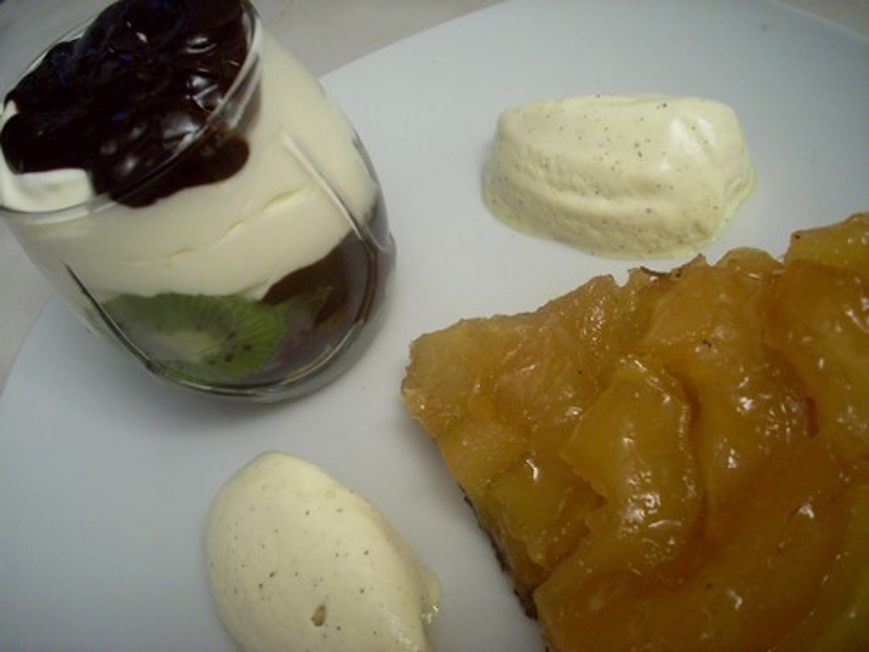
Operator: What is the length of the kiwi slice at its widest or tallest, whichever is longer?
A) 4.1 cm
B) 2.1 cm
C) 1.1 cm
Robot: A) 4.1 cm
